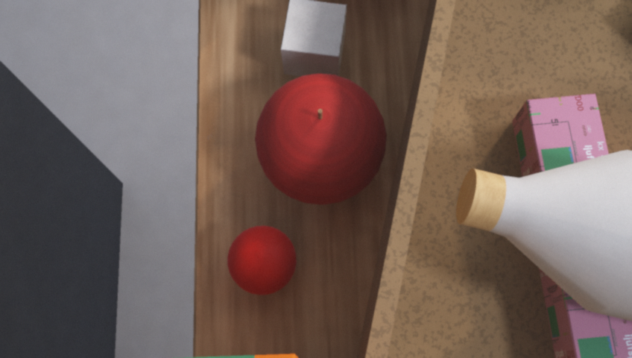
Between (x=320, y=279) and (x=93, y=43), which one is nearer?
(x=320, y=279)

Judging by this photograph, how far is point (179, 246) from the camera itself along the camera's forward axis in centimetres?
139.5

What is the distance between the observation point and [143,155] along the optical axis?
1.450m

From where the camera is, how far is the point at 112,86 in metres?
1.495

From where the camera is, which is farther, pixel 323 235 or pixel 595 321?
pixel 323 235

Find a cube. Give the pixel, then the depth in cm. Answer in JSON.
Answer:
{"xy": [313, 38], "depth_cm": 46.2}

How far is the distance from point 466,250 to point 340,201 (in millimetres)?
92

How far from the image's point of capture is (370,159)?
418mm

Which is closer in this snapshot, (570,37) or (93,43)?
(570,37)

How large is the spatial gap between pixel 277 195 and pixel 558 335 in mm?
197

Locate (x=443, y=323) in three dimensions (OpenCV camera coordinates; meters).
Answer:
(0.080, 0.091, 0.444)

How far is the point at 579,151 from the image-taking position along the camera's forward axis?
1.427 ft

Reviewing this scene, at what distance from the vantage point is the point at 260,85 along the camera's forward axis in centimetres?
49.5

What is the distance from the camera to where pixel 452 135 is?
47.9 centimetres

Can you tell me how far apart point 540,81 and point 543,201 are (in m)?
0.162

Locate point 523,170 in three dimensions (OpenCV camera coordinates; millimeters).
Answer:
(137, -6, 466)

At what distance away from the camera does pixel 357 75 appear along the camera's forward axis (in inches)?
19.53

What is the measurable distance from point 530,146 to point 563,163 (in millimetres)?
24
